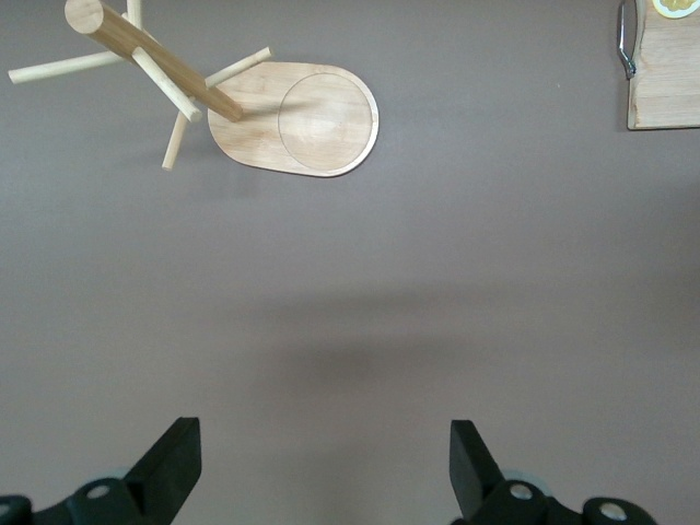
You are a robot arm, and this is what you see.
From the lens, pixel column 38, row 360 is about 611 millimetres away.
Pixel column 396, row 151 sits 540 millimetres from the camera.
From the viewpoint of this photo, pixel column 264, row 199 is 559 millimetres away.
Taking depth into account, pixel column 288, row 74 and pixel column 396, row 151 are 166 millimetres apart.
